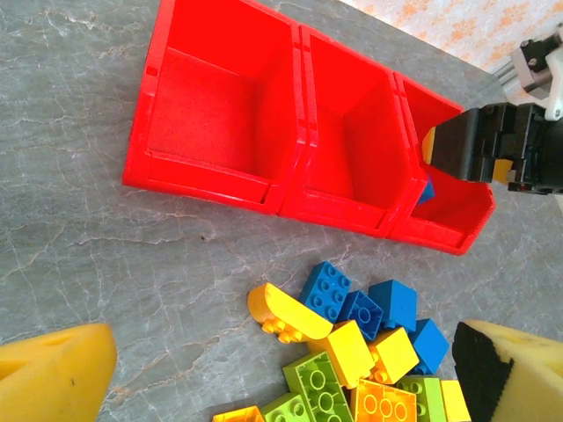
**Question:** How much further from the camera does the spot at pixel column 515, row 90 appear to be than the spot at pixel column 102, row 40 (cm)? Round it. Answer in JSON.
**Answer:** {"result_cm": 49}

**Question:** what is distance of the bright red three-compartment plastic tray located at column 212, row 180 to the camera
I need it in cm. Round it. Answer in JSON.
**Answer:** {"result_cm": 25}

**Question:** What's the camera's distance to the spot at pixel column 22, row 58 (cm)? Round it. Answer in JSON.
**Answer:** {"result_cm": 26}

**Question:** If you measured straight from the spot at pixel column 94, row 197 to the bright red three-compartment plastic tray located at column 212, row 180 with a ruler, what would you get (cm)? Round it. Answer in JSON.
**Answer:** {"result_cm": 9}

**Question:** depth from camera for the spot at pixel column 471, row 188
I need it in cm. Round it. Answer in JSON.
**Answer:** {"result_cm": 39}

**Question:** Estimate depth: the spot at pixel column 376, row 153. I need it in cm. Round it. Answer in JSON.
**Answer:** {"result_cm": 36}

